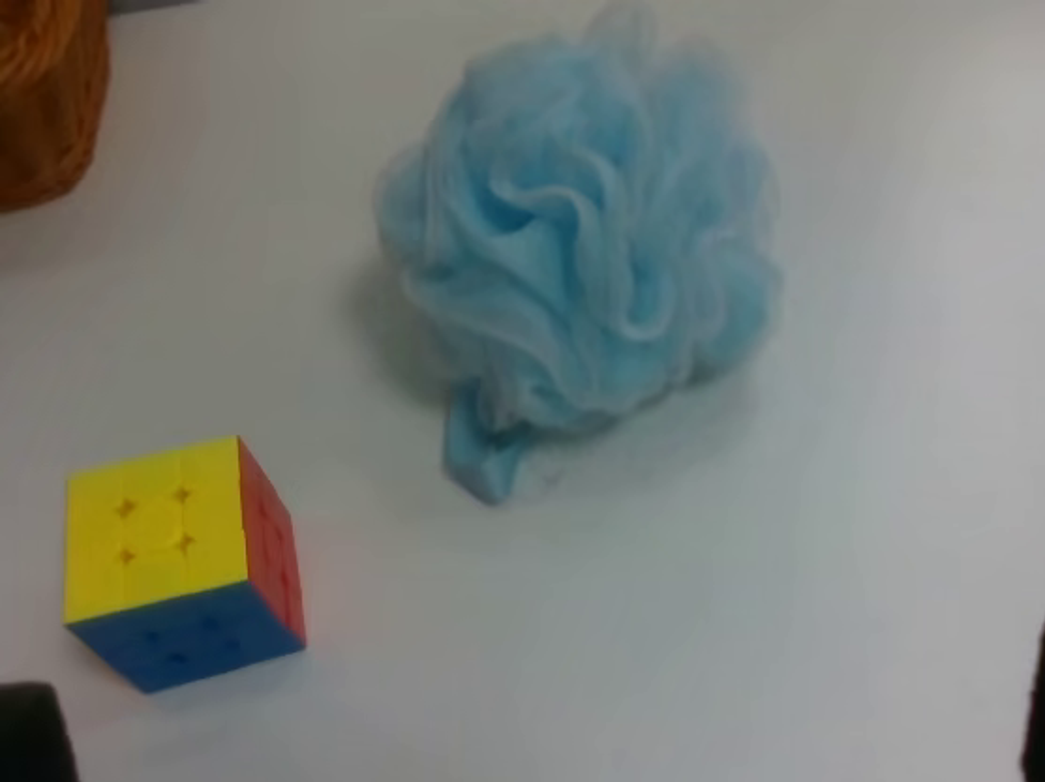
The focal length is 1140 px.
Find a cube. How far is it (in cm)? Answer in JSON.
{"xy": [181, 548], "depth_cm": 30.4}
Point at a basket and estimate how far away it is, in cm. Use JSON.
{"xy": [51, 38], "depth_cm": 40.1}
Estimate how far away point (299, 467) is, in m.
0.38
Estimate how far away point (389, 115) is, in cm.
45.5
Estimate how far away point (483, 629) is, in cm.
35.1
